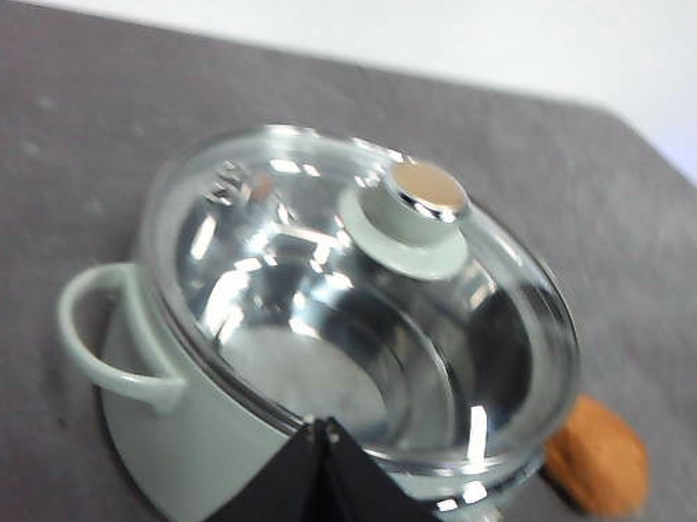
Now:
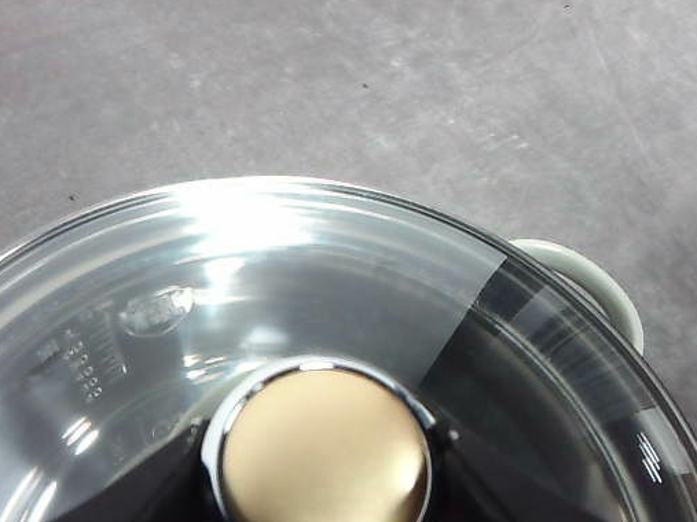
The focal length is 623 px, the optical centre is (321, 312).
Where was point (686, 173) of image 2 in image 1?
[611, 306]
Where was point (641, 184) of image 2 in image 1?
[580, 300]
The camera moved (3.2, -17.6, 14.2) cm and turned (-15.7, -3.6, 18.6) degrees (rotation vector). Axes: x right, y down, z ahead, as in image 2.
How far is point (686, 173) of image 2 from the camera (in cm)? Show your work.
Match in image 1: (611, 306)
Lens distortion: small
Without the rotation = (611, 306) rotated by (15.7, 3.6, -18.6) degrees = (632, 20)
Disparity in y = 20 - 173 = -153 px
Pixels from centre = 20 - 312 = -292 px
Depth = (focal length * move down - pixels from centre * move ahead) / disparity = (623 * (-17.6) - (-292) * 14.2) / (-153) = (-10964.8 - (-4146.4)) / (-153) = -6818.4 / (-153) = 44.6 cm
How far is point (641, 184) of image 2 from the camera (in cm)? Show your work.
Match in image 1: (580, 300)
Lens distortion: small
Without the rotation = (580, 300) rotated by (15.7, 3.6, -18.6) degrees = (597, 25)
Disparity in y = 25 - 184 = -159 px
Pixels from centre = 25 - 312 = -287 px
Depth = (focal length * move down - pixels from centre * move ahead) / disparity = (623 * (-17.6) - (-287) * 14.2) / (-159) = (-10964.8 - (-4075.4)) / (-159) = -6889.4 / (-159) = 43.3 cm
